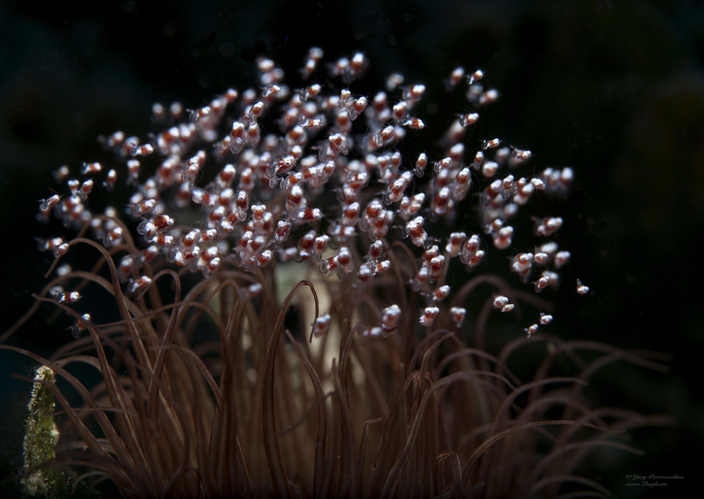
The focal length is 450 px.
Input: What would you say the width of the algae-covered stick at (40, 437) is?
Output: 0.007 meters
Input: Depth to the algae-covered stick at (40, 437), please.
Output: 0.098 meters
